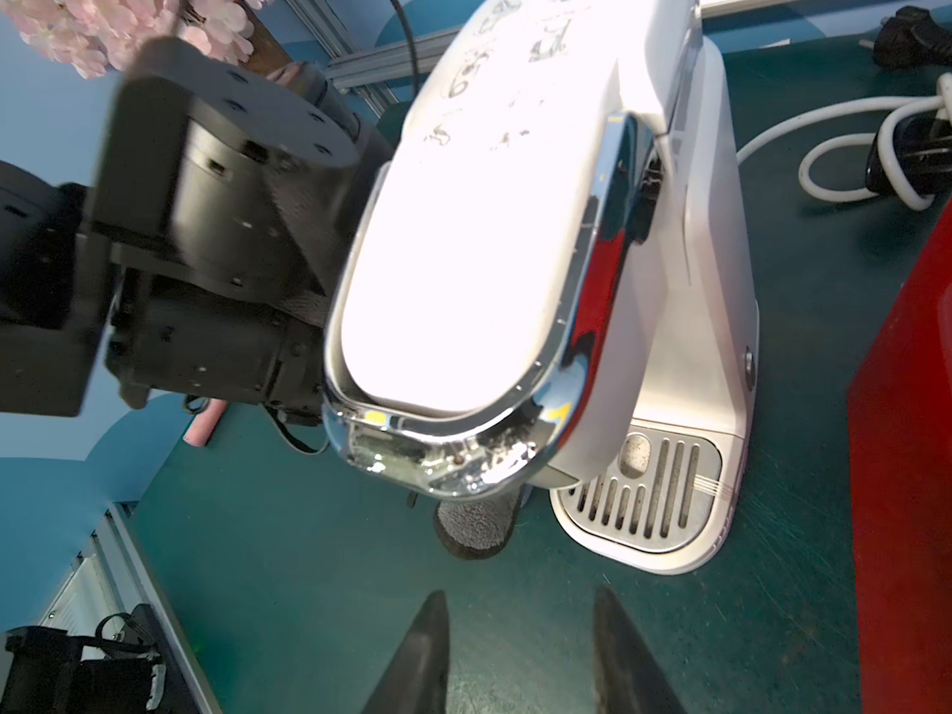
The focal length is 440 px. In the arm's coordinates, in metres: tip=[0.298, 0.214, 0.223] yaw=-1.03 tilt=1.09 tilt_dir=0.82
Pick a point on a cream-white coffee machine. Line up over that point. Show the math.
Cream-white coffee machine: pixel (479, 239)
Spot straight below the gripper: (677, 663)
Offset right in the picture ≈ 0.000 m
Offset up in the picture ≈ 0.092 m
Picture right, in the arm's axes = (cos(yaw), sin(yaw)) = (cos(-1.03), sin(-1.03)) = (0.515, -0.857)
Picture up, in the arm's axes = (-sin(yaw), cos(yaw)) = (0.857, 0.515)
Move = offset right × picture right + offset up × picture up = 0.000 × (0.515, -0.857) + 0.092 × (0.857, 0.515) = (0.079, 0.047) m
New position = tip + move = (0.298, 0.214) + (0.079, 0.047) = (0.377, 0.261) m
Distance to move = √(0.079² + 0.047²) = 0.092 m
Lined up before moving (within 0.02 m)? 0.092 ≥ 0.02, so no
